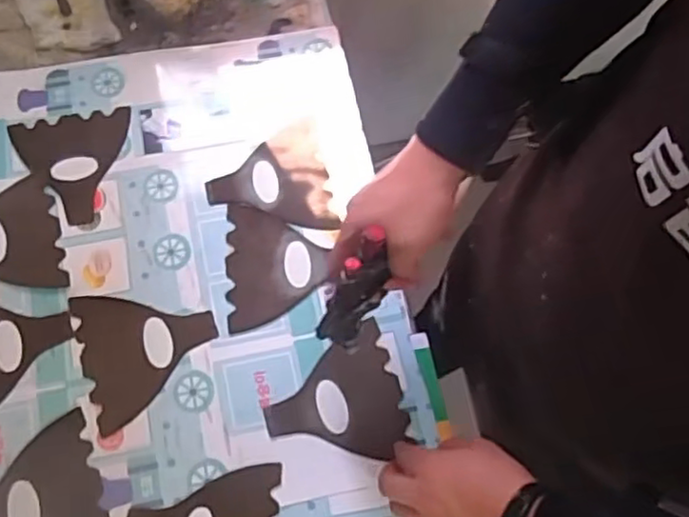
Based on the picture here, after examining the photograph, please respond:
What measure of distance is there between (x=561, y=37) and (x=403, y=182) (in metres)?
0.15

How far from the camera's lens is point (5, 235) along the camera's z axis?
0.65m

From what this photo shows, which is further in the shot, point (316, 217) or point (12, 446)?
point (316, 217)

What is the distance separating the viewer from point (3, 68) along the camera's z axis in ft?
2.31

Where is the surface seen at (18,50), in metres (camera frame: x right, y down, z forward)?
(-0.383, -0.243, 0.711)

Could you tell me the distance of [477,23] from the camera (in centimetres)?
131.8

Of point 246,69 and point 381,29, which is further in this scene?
point 381,29

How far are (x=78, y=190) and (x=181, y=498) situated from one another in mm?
328

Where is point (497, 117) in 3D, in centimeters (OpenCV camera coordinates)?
(10.8, -10.3, 48.1)

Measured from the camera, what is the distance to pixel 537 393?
0.57 meters

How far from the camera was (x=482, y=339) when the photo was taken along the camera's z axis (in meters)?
0.66

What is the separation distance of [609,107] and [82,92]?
1.790ft

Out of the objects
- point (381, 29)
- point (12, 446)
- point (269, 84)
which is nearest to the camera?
point (12, 446)

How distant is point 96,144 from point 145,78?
98mm

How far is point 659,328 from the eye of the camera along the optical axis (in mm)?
405

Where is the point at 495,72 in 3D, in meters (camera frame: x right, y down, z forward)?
(0.106, -0.134, 0.473)

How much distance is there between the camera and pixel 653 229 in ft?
1.24

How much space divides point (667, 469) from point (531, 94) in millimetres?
277

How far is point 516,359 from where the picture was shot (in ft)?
1.92

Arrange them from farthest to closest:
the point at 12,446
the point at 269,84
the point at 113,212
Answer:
the point at 269,84
the point at 113,212
the point at 12,446

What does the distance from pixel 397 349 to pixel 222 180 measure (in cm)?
25.8

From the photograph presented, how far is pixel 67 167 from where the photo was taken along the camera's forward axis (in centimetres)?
68.1

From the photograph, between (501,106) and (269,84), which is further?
(269,84)
